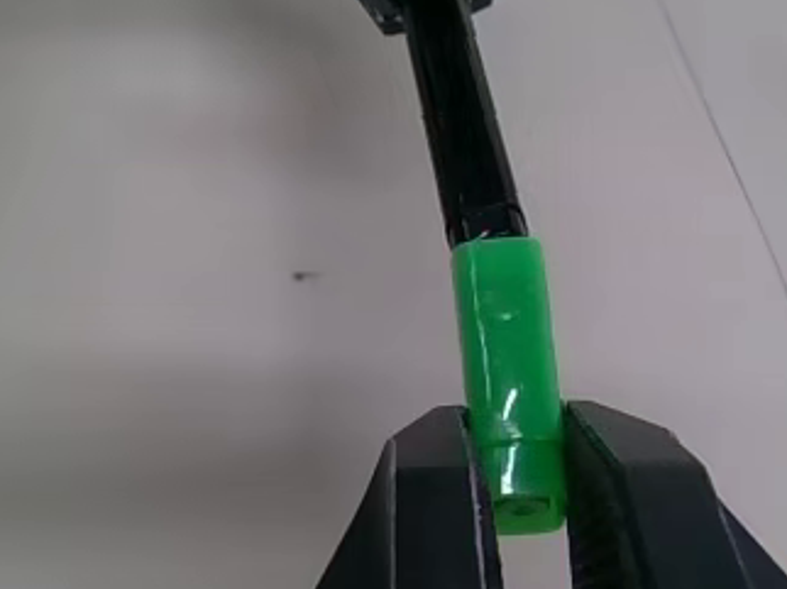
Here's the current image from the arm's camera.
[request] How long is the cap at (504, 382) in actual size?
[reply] 0.03 metres
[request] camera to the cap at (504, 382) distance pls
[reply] 0.10 metres
